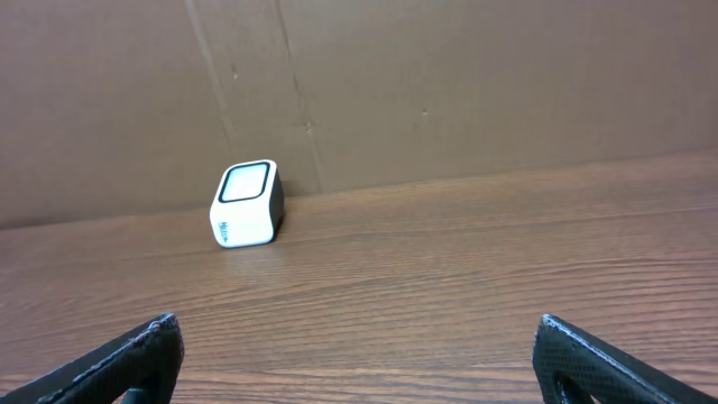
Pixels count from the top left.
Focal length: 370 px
the white barcode scanner at (248, 205) offset left or right (centimetres; count right as positive):
-15.4
TCP to the white barcode scanner at (248, 205) along tool axis (centimetres):
39.0
